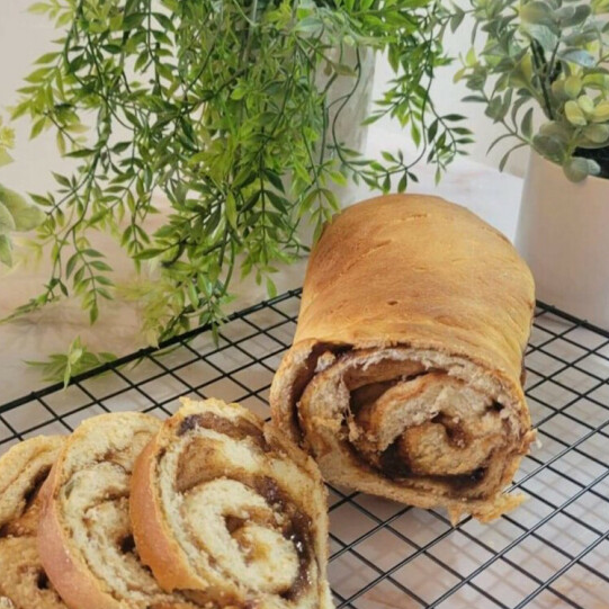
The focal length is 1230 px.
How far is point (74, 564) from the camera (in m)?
0.48
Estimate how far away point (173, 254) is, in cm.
67.6
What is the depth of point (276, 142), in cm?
62.5
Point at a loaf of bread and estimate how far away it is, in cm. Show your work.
Position in the image: (411, 358)
Endpoints: (402, 195), (421, 503)
Apparent size = sqrt((421 - 402)**2 + (503 - 195)**2) = 309 px
Actual size ~ 14.1 cm
Distance = focal length * actual size / apparent size = 1230 * 14.1 / 309 = 56.1 cm
